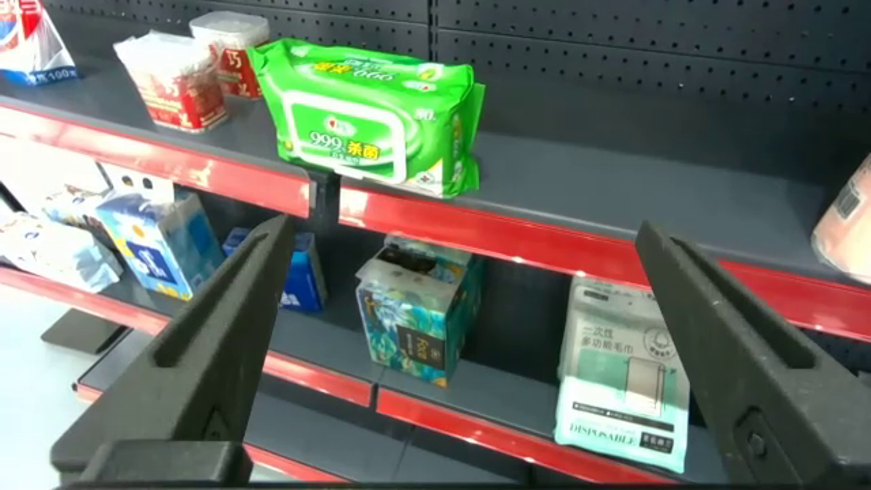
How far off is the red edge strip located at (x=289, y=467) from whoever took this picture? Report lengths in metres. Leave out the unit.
0.969
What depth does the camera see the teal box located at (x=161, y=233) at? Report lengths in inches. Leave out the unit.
28.4
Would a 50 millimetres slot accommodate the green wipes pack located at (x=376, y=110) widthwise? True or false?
false
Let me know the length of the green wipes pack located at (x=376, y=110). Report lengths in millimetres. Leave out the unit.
184
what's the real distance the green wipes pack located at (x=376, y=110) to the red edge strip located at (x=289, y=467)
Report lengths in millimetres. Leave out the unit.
881
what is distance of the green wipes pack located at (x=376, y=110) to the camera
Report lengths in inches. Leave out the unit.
14.1
